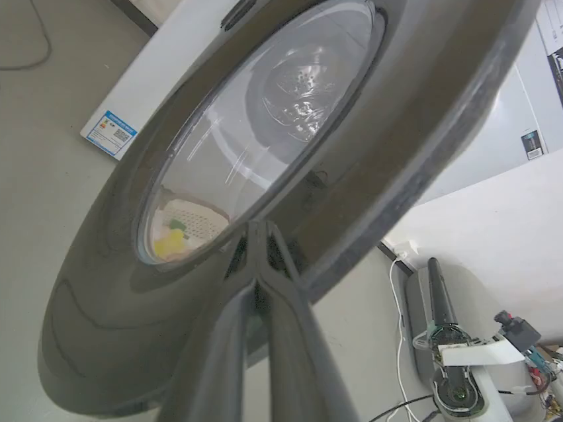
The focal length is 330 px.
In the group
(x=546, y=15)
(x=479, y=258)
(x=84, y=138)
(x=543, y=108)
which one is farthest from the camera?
(x=479, y=258)

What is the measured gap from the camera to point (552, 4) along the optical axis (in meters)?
0.40

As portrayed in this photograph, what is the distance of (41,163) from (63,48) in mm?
305

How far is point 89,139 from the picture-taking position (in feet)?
2.26

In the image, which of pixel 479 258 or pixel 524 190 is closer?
pixel 524 190

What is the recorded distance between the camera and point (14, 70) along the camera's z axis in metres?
0.61

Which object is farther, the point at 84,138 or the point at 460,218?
the point at 460,218

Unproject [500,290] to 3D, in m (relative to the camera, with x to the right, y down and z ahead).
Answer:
(1.168, 0.427, 1.771)

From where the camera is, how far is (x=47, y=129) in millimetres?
624

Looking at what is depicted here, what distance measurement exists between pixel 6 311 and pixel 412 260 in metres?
1.67

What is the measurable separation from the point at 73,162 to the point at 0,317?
0.32 m

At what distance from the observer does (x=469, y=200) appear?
1.34m

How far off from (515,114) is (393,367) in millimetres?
1228

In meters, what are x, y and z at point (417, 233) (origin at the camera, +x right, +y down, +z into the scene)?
(0.632, 0.105, 1.557)

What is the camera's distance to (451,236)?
1.52 meters

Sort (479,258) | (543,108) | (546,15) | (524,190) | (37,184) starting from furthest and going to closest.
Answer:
1. (479,258)
2. (524,190)
3. (37,184)
4. (543,108)
5. (546,15)

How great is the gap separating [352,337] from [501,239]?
82.5 cm

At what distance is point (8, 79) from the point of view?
0.59 m

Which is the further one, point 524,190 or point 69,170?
point 524,190

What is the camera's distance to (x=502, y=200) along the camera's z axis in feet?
4.31

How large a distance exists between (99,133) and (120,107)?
109 mm

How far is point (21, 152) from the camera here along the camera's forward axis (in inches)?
22.59

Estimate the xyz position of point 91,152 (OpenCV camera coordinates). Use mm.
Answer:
(-416, -128, 681)
